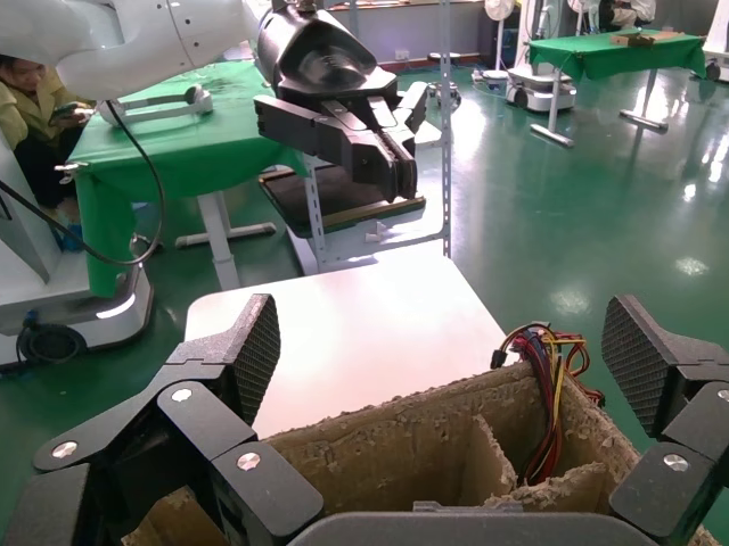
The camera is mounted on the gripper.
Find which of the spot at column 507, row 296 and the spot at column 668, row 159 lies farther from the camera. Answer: the spot at column 668, row 159
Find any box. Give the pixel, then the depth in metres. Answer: column 377, row 443, 0.5 m
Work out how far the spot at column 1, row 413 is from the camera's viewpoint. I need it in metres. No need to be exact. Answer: 1.8 m
